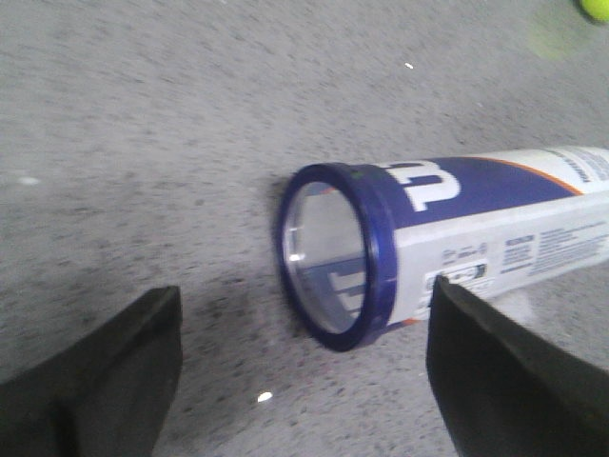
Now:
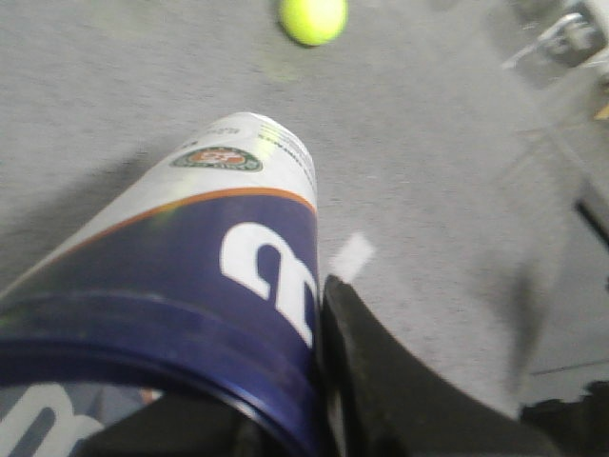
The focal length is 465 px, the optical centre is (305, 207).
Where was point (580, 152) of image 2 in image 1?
out of view
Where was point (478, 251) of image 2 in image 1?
out of view
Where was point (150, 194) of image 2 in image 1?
moved
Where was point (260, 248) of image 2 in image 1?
moved
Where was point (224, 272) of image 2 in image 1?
moved
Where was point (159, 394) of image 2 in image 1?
on the gripper
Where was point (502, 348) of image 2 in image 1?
out of view
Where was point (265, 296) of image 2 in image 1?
moved
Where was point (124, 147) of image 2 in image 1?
[404, 31]
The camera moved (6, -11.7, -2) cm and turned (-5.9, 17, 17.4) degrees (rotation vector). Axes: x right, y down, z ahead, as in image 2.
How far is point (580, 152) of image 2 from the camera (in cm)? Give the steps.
In image 1: out of view, so can't triangulate
Depth ≈ 87.1 cm
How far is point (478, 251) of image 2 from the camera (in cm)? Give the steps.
In image 1: out of view, so can't triangulate
Depth ≈ 54.3 cm
